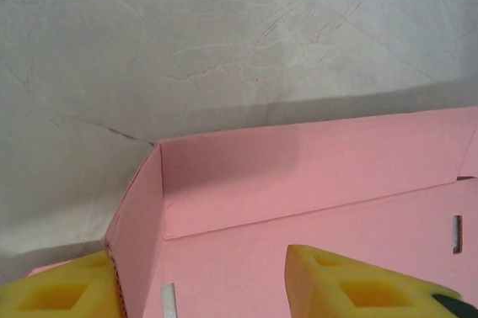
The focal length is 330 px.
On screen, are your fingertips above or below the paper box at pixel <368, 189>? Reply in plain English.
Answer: In the picture, the fingertips are below the paper box at pixel <368, 189>.
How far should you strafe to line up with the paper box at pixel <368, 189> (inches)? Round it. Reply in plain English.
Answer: The side offset from the fingertips to the paper box at pixel <368, 189> works out to 3 inches right.
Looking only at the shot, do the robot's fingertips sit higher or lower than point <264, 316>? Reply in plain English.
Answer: The robot's fingertips are higher in the shot.
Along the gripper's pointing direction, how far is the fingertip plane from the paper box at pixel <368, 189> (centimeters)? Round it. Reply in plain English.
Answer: The along-axis distance from the fingertips to the paper box at pixel <368, 189> works out to 5 centimeters.
